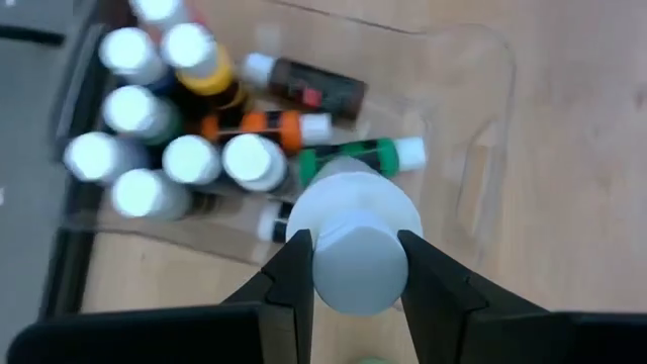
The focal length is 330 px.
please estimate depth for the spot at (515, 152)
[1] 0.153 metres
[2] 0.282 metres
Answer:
2
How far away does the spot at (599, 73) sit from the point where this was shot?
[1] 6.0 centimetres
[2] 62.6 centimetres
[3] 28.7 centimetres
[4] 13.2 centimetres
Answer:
3
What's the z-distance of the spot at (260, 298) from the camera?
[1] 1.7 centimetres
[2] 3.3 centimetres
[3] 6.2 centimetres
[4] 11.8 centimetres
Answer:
3
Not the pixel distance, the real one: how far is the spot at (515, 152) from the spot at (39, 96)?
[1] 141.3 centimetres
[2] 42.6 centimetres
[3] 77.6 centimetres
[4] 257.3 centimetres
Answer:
2
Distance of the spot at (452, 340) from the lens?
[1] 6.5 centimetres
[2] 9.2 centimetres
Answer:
1
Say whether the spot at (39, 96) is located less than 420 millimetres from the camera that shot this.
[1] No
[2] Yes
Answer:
2
